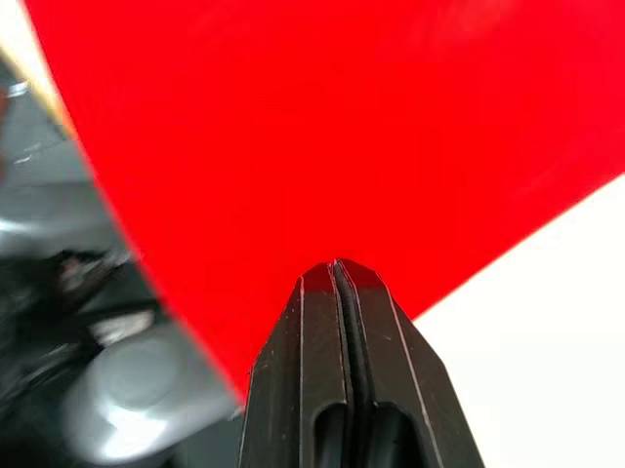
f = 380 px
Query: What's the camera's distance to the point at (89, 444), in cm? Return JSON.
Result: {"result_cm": 27.8}
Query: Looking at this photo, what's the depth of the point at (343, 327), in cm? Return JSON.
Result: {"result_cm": 6.9}
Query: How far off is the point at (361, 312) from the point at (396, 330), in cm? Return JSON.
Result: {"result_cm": 0.7}
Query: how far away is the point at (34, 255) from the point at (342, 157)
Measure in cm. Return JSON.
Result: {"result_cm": 40.4}
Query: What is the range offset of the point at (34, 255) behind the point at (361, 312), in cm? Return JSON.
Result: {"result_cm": 32.0}
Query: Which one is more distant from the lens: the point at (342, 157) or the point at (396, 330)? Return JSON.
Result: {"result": "point at (342, 157)"}
